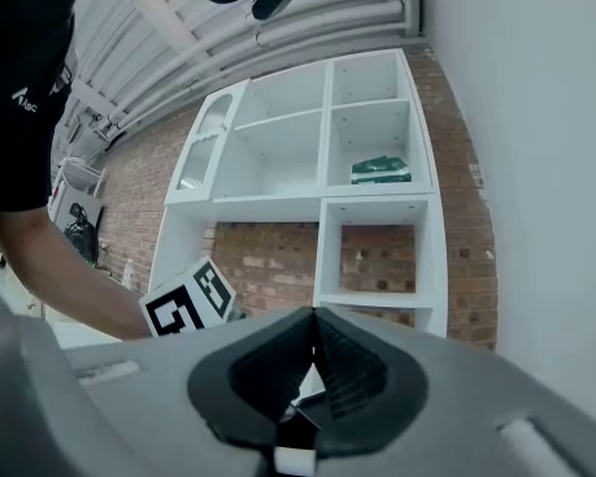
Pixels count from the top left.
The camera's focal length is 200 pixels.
Find which of point x=426, y=229 and point x=333, y=221 lies farther from the camera. point x=333, y=221
distance from camera to point x=231, y=186? 775 mm
Find the distance between point x=152, y=198 and the camera. 1470 mm
How far is point x=384, y=115 from where the picture was taken? 553 mm
